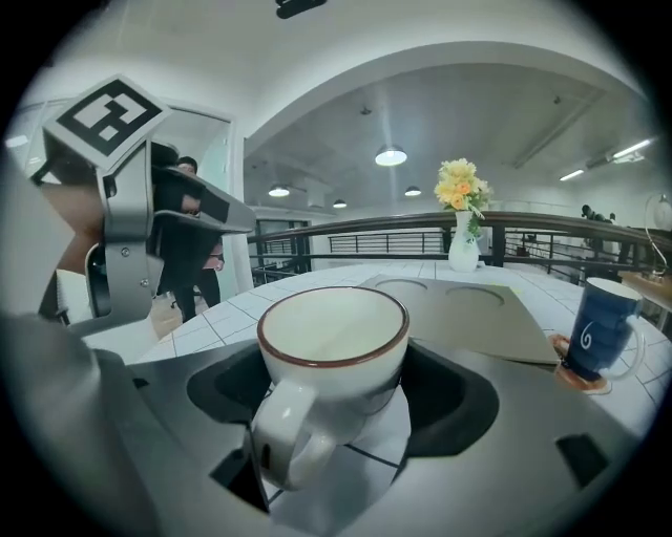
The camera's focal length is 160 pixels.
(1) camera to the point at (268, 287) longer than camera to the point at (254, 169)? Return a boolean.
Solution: False
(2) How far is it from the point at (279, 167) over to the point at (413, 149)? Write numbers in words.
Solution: Three hundred forty-three centimetres.
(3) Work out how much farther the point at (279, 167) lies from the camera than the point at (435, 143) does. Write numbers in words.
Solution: Ninety-six centimetres.
